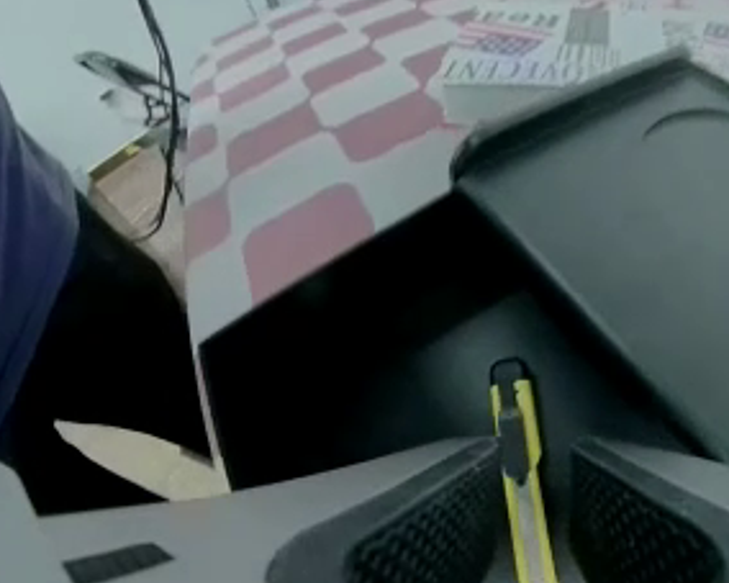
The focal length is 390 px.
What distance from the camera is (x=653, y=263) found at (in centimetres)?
9.3

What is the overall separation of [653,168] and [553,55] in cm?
16.9

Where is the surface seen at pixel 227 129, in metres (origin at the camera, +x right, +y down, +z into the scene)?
(-0.143, -0.152, 0.389)

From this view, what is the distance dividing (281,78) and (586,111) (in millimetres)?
380

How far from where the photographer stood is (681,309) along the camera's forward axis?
84 mm

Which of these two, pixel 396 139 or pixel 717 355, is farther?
pixel 396 139

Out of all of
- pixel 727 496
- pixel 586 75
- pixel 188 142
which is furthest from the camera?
pixel 188 142

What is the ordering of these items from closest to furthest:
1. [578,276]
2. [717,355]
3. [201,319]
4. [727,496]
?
[727,496] → [717,355] → [578,276] → [201,319]

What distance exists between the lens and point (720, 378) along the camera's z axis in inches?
2.80

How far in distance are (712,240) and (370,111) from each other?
0.935 feet

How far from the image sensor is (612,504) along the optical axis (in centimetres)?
7.3

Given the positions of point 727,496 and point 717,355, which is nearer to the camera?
point 727,496

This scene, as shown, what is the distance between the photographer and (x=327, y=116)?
333 millimetres

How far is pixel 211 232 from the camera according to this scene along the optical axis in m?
0.302

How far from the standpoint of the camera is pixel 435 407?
0.541 feet

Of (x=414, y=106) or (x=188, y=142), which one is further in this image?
(x=188, y=142)

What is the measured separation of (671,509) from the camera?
0.053 meters

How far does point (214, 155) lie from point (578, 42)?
0.330 meters

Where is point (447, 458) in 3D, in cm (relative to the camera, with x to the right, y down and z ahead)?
(1.9, 4.4, 9.9)

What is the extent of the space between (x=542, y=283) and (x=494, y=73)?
190mm

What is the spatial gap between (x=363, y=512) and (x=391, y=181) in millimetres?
216

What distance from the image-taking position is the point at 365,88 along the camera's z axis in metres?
0.341

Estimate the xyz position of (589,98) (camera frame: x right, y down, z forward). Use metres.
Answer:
(0.084, -0.078, 0.124)
